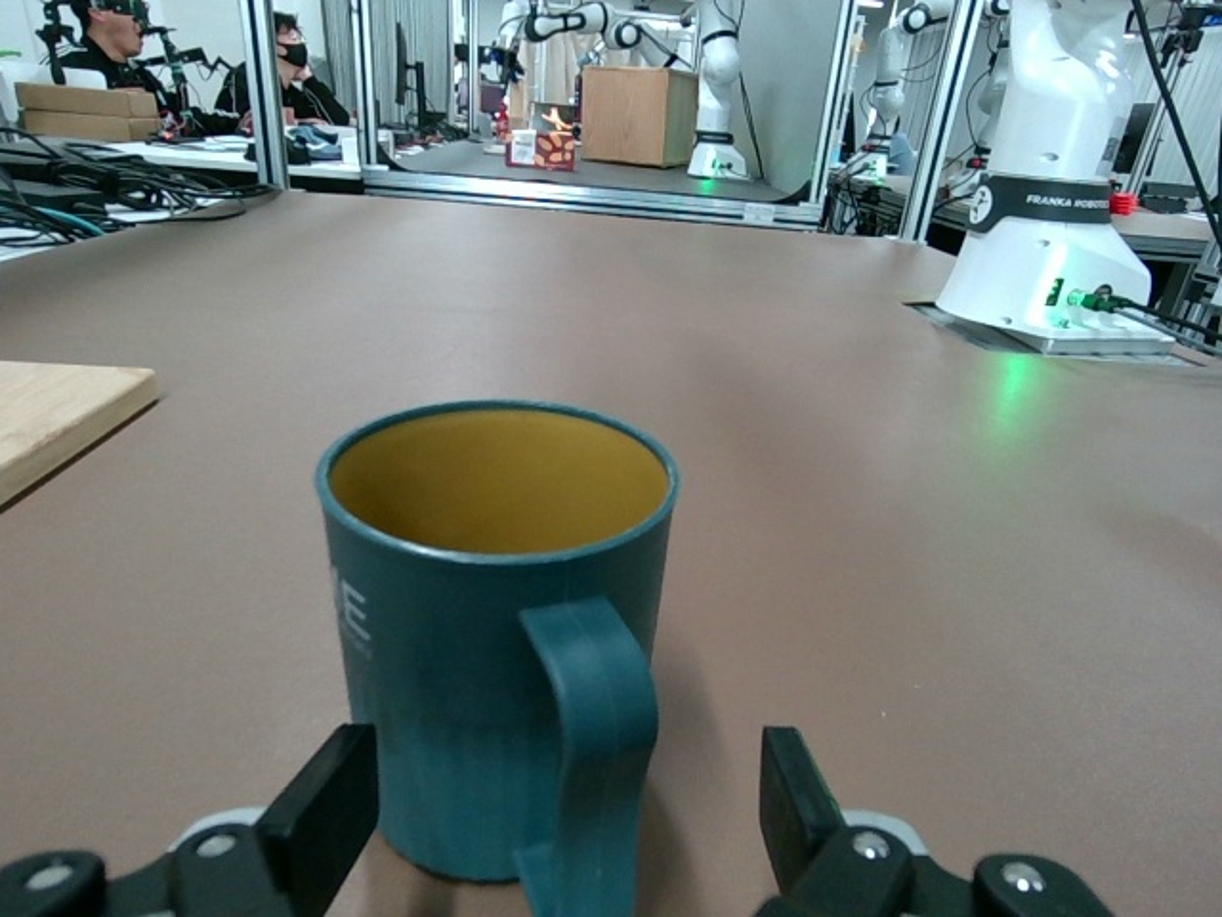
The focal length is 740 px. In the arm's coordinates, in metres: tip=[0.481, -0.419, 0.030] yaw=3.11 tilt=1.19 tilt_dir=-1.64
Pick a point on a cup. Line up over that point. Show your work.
Cup: at (476, 631)
Where the gripper would land: (570, 746)
Offset right in the image ~ -0.018 m
Offset up in the image ~ -0.008 m (measured parallel to the ground, though from here the point appears above the landing spot)
Image right, in the arm's axes = (cos(yaw), sin(yaw)) = (cos(3.11), sin(3.11)) = (-1.000, 0.032)
Image up, in the arm's axes = (-sin(yaw), cos(yaw)) = (-0.032, -1.000)
Move = offset right * image right + offset up * image up = -0.018 * (-1.000, 0.032) + (-0.008) * (-0.032, -1.000) = (0.018, 0.007) m
New position = tip + move = (0.481, -0.419) + (0.018, 0.007) = (0.499, -0.412) m
Distance to move = sqrt(0.018**2 + 0.007**2) = 0.019 m
Already lined up (within 0.02 m)? 0.019 < 0.02, so yes
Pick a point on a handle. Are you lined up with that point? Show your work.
Handle: at (596, 734)
Where the gripper would land: (570, 746)
Offset right in the image ~ 0.005 m
Offset up in the image ~ -0.026 m
Image right, in the arm's axes = (cos(yaw), sin(yaw)) = (cos(3.11), sin(3.11)) = (-1.000, 0.032)
Image up, in the arm's axes = (-sin(yaw), cos(yaw)) = (-0.032, -1.000)
Move = offset right * image right + offset up * image up = 0.005 * (-1.000, 0.032) + (-0.026) * (-0.032, -1.000) = (-0.004, 0.026) m
New position = tip + move = (0.481, -0.419) + (-0.004, 0.026) = (0.477, -0.393) m
Distance to move = sqrt((-0.004)**2 + 0.026**2) = 0.026 m
Lined up (within 0.02 m)? 0.026 >= 0.02, so no
